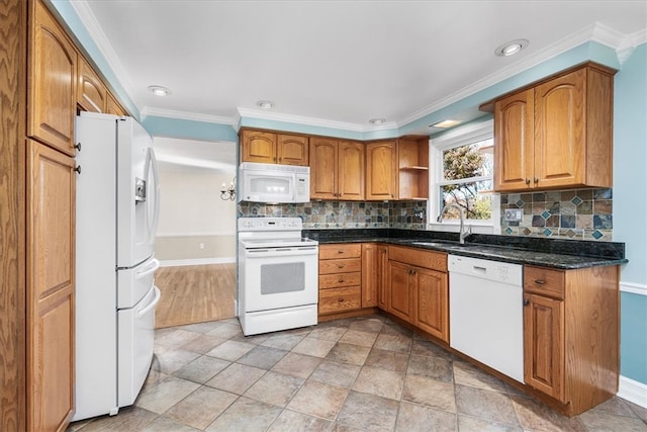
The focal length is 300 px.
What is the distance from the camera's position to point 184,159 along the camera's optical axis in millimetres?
5930

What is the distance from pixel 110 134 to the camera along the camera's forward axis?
1733 mm

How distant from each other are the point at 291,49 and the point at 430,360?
2585 mm

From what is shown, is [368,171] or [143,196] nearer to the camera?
[143,196]

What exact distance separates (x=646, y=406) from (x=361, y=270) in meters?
2.34

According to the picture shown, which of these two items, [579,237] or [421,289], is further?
[421,289]

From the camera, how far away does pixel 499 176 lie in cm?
244

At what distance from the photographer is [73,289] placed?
1.63 m

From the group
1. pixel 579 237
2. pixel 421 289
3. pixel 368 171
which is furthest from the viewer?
pixel 368 171

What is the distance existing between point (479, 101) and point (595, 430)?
2.35 meters

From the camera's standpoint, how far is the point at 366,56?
2.15m

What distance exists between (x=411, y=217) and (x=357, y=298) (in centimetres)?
127

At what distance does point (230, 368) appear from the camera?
2.33 metres

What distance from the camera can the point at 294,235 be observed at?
147 inches

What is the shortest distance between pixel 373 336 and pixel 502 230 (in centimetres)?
156

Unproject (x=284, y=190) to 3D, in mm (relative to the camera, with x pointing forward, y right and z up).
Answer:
(3389, -437, 283)

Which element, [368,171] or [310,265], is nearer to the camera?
[310,265]

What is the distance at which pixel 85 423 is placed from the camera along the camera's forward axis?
171 centimetres

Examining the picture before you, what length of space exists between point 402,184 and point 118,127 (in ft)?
9.62

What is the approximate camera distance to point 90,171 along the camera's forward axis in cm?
169

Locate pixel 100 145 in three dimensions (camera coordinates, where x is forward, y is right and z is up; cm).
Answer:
(172, -127, 40)

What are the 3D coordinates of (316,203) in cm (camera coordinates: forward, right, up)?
(389, -8, 16)

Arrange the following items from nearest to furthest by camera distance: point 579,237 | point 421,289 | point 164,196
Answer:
point 579,237, point 421,289, point 164,196
